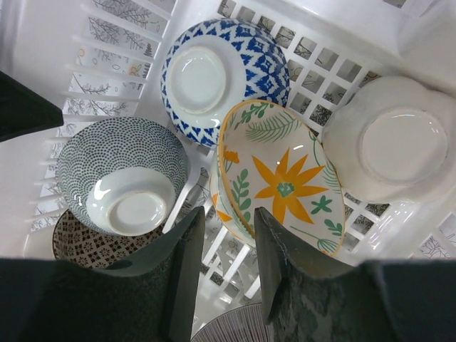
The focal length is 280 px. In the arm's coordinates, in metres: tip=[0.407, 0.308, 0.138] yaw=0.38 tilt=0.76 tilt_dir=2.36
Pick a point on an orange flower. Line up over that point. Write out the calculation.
Orange flower: pixel (287, 187)
Going straight down, the gripper lands at: (259, 185)
Offset right in the picture: about 0.017 m
Offset up in the picture: about -0.003 m
Picture right, in the arm's axes = (cos(yaw), sin(yaw)) = (cos(0.38), sin(0.38)) = (0.929, 0.371)
Picture up, in the arm's axes = (-sin(yaw), cos(yaw)) = (-0.371, 0.929)
Move = offset right * picture right + offset up * picture up = 0.017 * (0.929, 0.371) + (-0.003) * (-0.371, 0.929) = (0.017, 0.004) m
Target = tip + move = (0.407, 0.308) + (0.017, 0.004) = (0.424, 0.312) m
Length of the move = sqrt(0.017^2 + 0.004^2) = 0.017 m
Already lined up (within 0.02 m)? 0.017 < 0.02, so yes
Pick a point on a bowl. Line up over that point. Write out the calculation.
Bowl: pixel (225, 62)
Going straight down, the gripper lands at: (259, 185)
Offset right in the picture: about -0.028 m
Offset up in the picture: about 0.089 m
Picture right, in the arm's axes = (cos(yaw), sin(yaw)) = (cos(0.38), sin(0.38)) = (0.929, 0.371)
Picture up, in the arm's axes = (-sin(yaw), cos(yaw)) = (-0.371, 0.929)
Move = offset right * picture right + offset up * picture up = -0.028 * (0.929, 0.371) + 0.089 * (-0.371, 0.929) = (-0.059, 0.072) m
Target = tip + move = (0.407, 0.308) + (-0.059, 0.072) = (0.348, 0.380) m
Length of the move = sqrt((-0.059)^2 + 0.072^2) = 0.093 m
Already lined up (within 0.02 m)? 0.093 >= 0.02, so no
